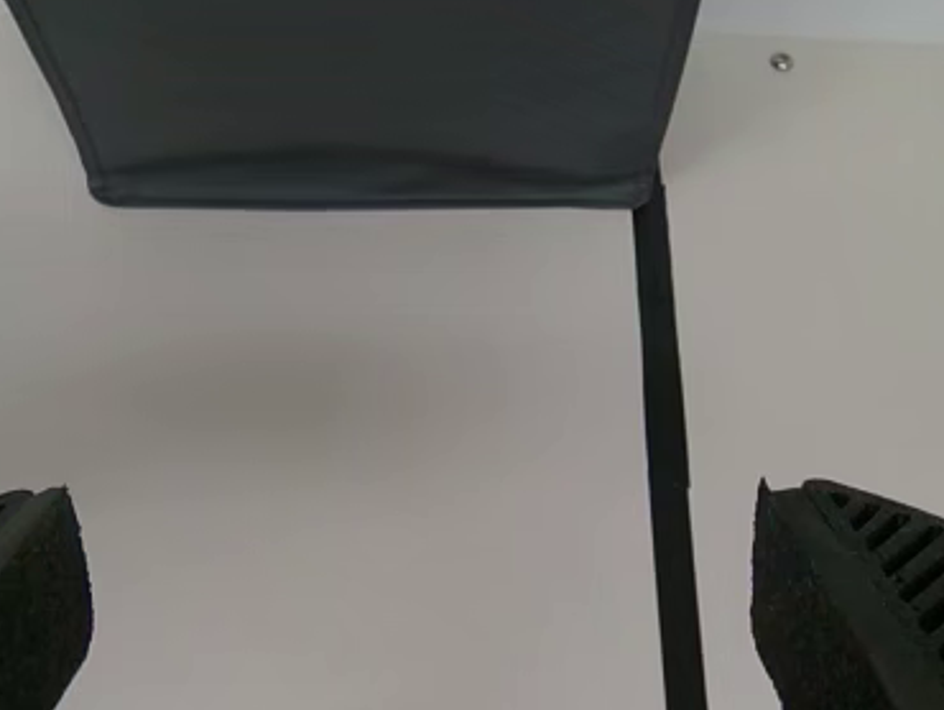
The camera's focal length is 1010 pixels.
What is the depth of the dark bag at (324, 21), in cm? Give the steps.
True span ≈ 28.9 cm
Endpoints: (19, 21), (692, 21)
Span in the image = 692 − 19 = 673 px
Depth = focal length × true span / span in the image = 1010 × 28.9 / 673 = 43.4 cm
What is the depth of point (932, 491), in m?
0.47
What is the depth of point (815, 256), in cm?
53.0
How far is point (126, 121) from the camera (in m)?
0.48
